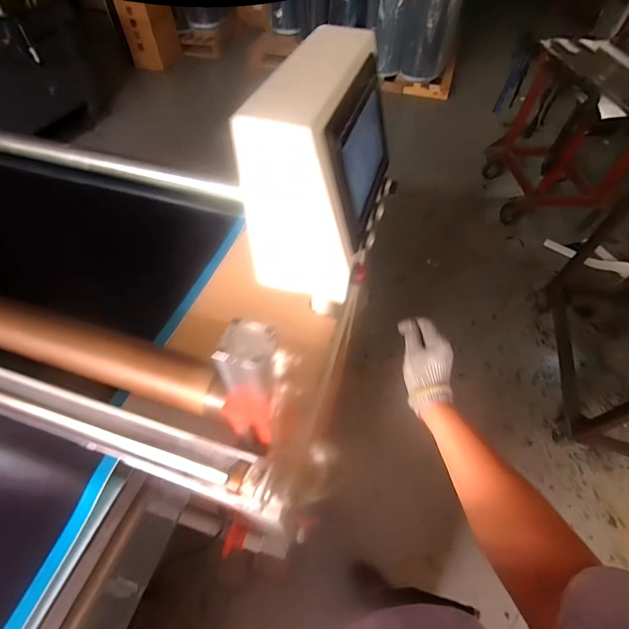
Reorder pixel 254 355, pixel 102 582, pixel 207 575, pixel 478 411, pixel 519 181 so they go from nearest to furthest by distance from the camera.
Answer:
pixel 254 355, pixel 102 582, pixel 207 575, pixel 478 411, pixel 519 181

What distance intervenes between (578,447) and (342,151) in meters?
1.702

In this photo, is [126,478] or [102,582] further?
[126,478]

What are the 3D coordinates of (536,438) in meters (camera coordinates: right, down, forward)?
(0.971, 0.539, 1.509)

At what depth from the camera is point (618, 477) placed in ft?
4.710

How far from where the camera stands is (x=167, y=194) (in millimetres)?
1033

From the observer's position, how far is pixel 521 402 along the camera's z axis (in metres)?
1.583

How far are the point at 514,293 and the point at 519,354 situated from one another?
408 mm

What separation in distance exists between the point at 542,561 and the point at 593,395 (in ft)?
5.384

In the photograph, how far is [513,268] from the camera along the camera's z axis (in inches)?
80.42

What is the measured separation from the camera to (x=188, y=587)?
1136 mm

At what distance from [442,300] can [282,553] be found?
1402 mm

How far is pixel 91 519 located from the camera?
1.793ft

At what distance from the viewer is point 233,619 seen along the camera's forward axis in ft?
3.627

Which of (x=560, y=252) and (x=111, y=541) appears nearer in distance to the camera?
(x=111, y=541)

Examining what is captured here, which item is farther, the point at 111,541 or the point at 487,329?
the point at 487,329

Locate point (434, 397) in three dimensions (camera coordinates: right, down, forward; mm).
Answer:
(156, 108, 447)

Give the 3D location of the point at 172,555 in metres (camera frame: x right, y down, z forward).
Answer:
(-0.478, 0.809, 1.161)

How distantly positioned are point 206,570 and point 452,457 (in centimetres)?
113.8

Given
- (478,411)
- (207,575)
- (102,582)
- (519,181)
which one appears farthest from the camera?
(519,181)

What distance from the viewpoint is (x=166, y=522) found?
577mm

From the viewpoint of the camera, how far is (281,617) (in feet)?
3.618

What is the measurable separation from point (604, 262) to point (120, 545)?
266.5 cm
